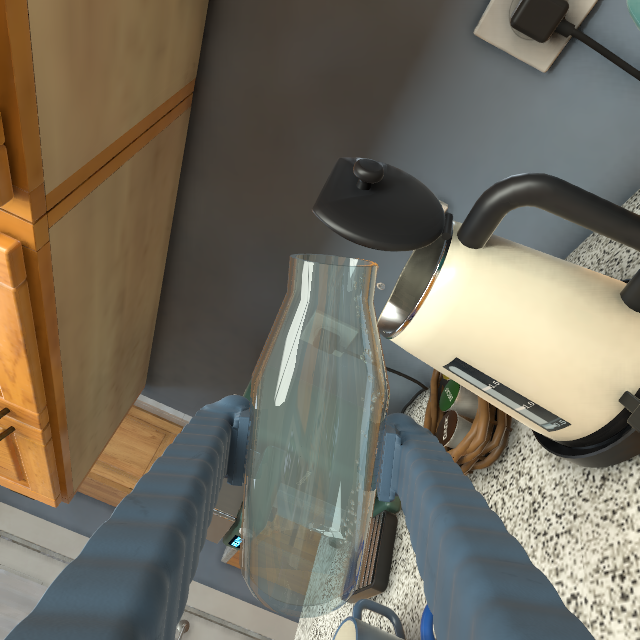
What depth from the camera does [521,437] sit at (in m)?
0.54

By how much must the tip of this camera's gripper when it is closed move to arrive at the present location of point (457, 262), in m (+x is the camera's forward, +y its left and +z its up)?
(0.077, -0.111, 0.122)

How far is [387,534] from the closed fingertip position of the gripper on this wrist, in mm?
500

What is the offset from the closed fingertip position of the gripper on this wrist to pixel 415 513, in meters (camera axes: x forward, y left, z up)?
(-0.101, -0.042, -0.001)

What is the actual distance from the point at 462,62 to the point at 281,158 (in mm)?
246

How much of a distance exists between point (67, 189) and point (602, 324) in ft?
1.50

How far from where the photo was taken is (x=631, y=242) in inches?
13.38

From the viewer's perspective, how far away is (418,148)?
571mm

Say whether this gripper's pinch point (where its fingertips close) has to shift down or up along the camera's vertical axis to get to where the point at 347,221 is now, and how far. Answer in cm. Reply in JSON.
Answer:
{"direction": "up", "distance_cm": 14.9}

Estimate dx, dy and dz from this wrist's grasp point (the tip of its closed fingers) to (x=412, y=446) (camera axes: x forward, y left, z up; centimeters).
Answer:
(-4.5, -5.2, 1.1)

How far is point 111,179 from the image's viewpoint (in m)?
0.49

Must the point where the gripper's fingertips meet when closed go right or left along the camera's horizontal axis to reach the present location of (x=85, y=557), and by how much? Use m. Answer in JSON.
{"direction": "left", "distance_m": 0.047}

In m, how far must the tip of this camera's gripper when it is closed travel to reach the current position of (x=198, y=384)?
0.84

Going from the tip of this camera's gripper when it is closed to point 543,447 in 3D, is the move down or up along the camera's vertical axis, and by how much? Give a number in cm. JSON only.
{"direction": "down", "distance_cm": 4.6}

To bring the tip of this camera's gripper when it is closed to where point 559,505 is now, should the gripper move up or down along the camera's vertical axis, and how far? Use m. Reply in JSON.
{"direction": "down", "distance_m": 0.093}

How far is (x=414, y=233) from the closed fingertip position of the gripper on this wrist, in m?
0.17

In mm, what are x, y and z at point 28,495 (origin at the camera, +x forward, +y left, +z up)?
(902, 554, -334)

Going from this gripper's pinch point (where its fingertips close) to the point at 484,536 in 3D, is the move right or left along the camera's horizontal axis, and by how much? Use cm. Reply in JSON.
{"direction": "right", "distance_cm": 5.1}

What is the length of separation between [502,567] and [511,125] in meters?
0.52

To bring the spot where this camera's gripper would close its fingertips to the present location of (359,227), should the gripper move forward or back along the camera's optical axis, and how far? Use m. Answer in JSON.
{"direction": "forward", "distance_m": 0.052}
